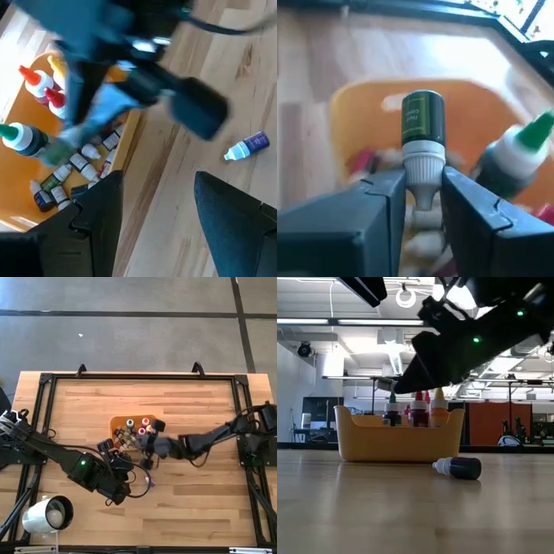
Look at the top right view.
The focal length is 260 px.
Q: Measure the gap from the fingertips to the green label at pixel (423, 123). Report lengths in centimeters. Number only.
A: 2.2
